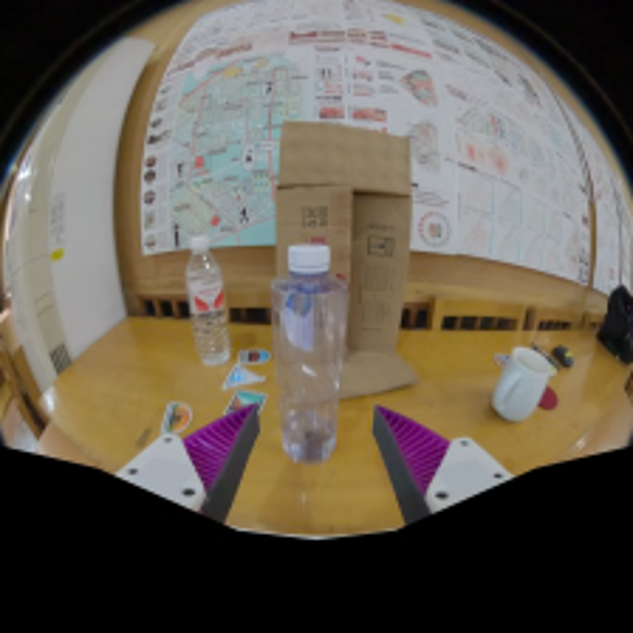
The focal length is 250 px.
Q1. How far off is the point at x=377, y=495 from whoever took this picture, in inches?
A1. 8.1 inches, roughly.

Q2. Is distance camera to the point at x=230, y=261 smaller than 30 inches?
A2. yes

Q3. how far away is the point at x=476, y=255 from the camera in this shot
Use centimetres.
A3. Somewhere near 53.5 centimetres.

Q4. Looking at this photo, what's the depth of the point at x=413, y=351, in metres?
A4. Approximately 0.487 metres.

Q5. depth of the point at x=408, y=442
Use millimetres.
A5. Estimated at 105 millimetres.

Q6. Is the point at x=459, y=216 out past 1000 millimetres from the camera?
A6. no

